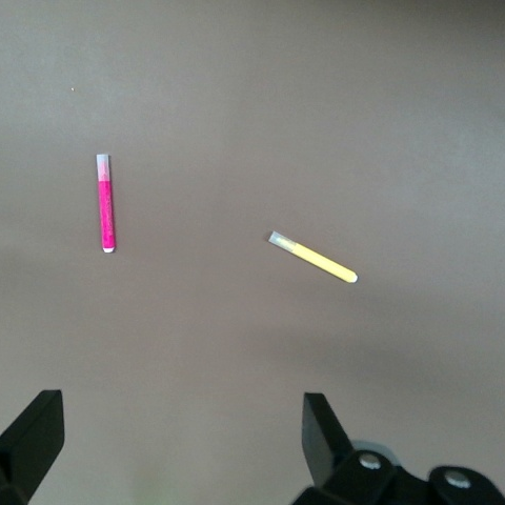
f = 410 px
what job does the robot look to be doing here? probably picking up pens or markers
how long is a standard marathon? A standard marathon is about 42.2 km.
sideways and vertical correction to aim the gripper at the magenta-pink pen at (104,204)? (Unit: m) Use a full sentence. To line the gripper up with the magenta-pink pen at (104,204), it should move 0.135 m to the left and 0.081 m up.
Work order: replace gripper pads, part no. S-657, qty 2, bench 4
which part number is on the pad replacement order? The part number is S-657.
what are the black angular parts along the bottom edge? They look like the gripper's own fingers.
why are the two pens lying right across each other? they aren't, they're lying apart
